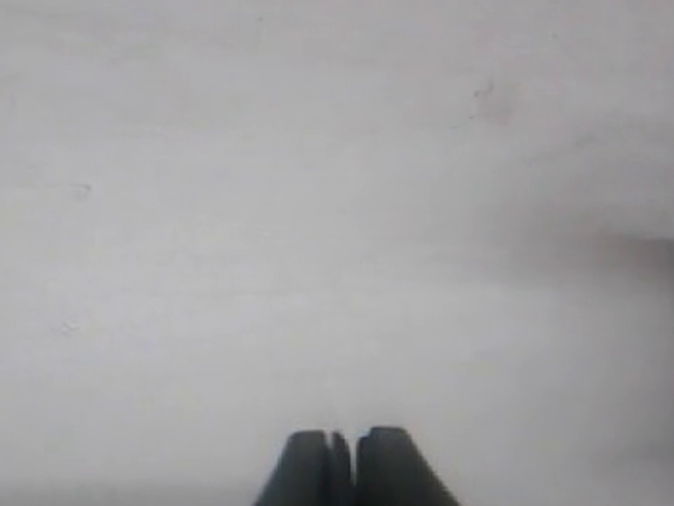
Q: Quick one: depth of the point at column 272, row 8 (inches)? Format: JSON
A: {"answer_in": 12.1}
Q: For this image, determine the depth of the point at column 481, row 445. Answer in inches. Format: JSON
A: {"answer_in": 11.9}
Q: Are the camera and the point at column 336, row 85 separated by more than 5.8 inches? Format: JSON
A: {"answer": true}
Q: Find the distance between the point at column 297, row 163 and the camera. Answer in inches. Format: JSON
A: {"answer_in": 11.8}
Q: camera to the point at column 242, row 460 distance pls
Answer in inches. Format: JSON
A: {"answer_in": 11.0}
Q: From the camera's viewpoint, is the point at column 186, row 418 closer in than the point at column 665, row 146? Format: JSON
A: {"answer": true}
